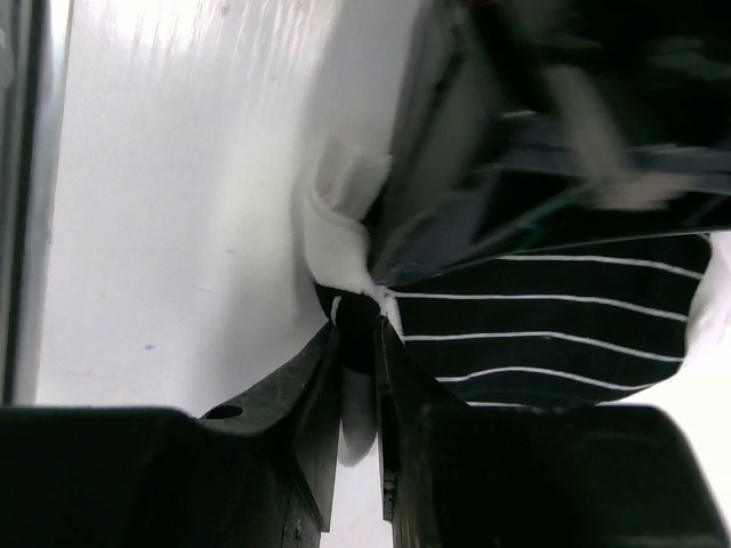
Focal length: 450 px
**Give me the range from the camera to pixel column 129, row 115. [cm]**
12.2cm, roughly.

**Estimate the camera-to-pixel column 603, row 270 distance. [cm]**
The depth is 17.4cm.

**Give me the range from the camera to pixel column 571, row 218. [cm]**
Depth: 11.5cm.

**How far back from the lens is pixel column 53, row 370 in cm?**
I'd estimate 13.9cm.

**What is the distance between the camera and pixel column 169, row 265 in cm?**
13.7cm from the camera.

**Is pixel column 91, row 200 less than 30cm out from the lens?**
Yep

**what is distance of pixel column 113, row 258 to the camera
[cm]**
13.3cm.

